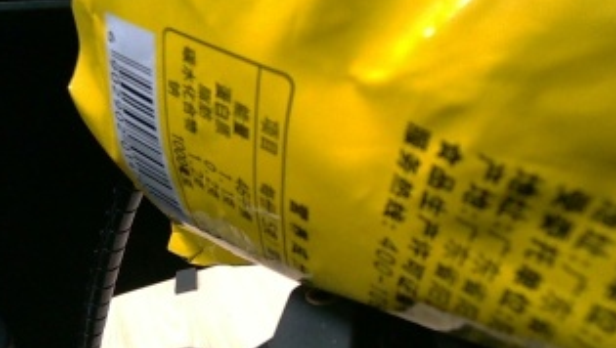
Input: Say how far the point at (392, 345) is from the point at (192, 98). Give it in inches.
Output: 2.2
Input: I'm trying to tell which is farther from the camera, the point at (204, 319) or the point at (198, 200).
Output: point at (204, 319)
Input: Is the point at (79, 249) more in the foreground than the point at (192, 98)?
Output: no
